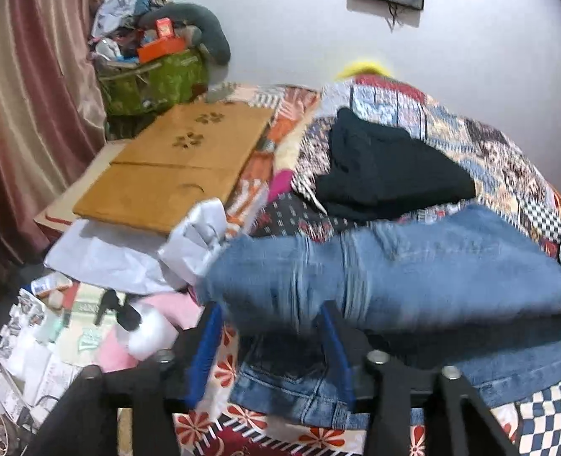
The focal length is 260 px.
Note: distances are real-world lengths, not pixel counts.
* **range point (161, 99) to point (122, 378):** 58 inches
* **distance between point (286, 370) and point (257, 172):** 17 inches
* **farther object (point (161, 99) | point (257, 172)):** point (161, 99)
* **measured depth of point (286, 370):** 8 inches
* **point (247, 162) vs point (122, 378) closest:** point (122, 378)
* **point (330, 427) z distance from camera:** 6 inches
* **distance from camera to point (95, 342):** 13 inches
